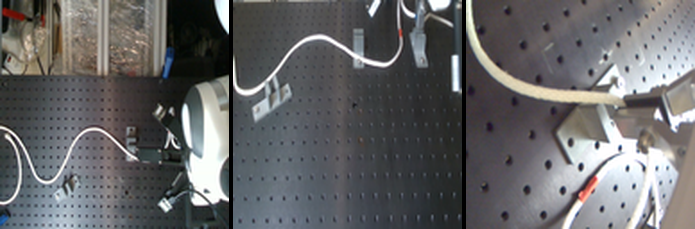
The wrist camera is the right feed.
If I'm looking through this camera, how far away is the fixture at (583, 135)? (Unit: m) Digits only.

0.172

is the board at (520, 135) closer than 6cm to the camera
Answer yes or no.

no

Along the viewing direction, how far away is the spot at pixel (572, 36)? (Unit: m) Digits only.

0.167

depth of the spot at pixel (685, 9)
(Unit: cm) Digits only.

32.3

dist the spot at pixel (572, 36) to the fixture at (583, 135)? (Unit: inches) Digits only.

2.7

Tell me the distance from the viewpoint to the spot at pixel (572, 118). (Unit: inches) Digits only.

6.5

